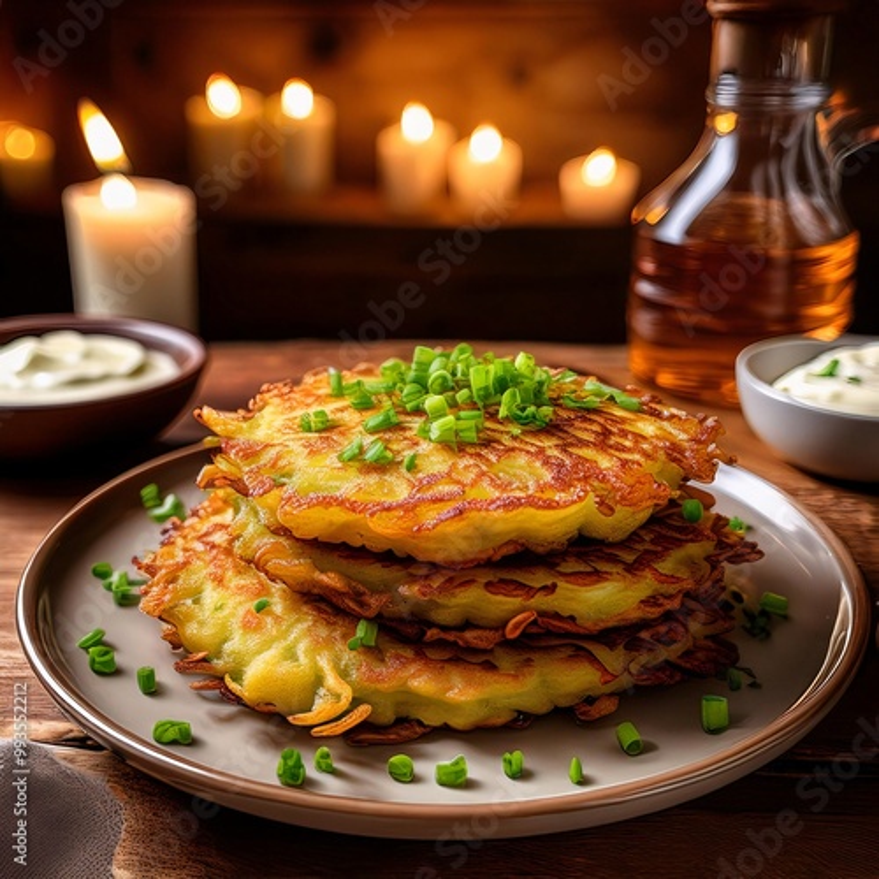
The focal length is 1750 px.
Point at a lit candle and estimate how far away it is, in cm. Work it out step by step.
Pixel: (129, 238)
Endpoints: (83, 102), (159, 320)
Size in the image = sqrt((159 - 83)**2 + (320 - 102)**2) = 231 px
Physical size ~ 11.2 cm
Distance = focal length * physical size / size in the image = 1750 * 11.2 / 231 = 84.8 cm
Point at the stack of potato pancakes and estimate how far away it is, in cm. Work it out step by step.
Pixel: (445, 551)
Endpoints: (139, 561), (740, 535)
Size in the image = sqrt((740 - 139)**2 + (561 - 535)**2) = 602 px
Physical size ~ 16.0 cm
Distance = focal length * physical size / size in the image = 1750 * 16.0 / 602 = 46.5 cm
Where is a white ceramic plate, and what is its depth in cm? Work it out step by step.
Pixel: (489, 793)
Endpoints: (39, 674), (834, 702)
Size in the image = sqrt((834 - 39)**2 + (702 - 674)**2) = 795 px
Physical size ~ 20.4 cm
Distance = focal length * physical size / size in the image = 1750 * 20.4 / 795 = 44.9 cm
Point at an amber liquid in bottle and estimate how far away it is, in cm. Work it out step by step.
Pixel: (732, 299)
Endpoints: (630, 340), (857, 248)
Size in the image = sqrt((857 - 630)**2 + (340 - 248)**2) = 245 px
Physical size ~ 10.0 cm
Distance = focal length * physical size / size in the image = 1750 * 10.0 / 245 = 71.4 cm
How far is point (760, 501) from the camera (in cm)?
57.1
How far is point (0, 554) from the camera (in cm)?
57.5
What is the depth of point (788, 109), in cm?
69.0
